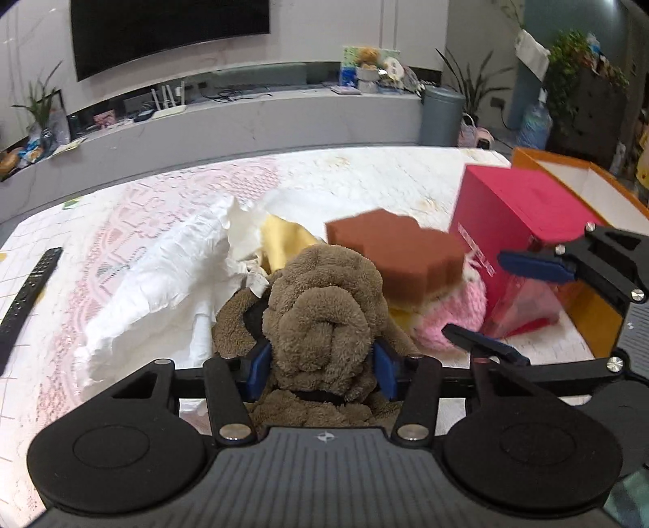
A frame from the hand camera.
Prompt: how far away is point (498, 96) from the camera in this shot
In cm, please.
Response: 178.2 cm

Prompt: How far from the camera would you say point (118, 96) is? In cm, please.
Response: 127.5 cm

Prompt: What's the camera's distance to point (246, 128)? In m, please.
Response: 1.438 m

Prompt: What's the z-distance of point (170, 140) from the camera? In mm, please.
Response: 1355 mm

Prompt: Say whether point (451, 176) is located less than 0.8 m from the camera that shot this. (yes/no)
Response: Yes

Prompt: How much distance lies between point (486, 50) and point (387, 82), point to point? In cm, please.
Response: 89.5 cm

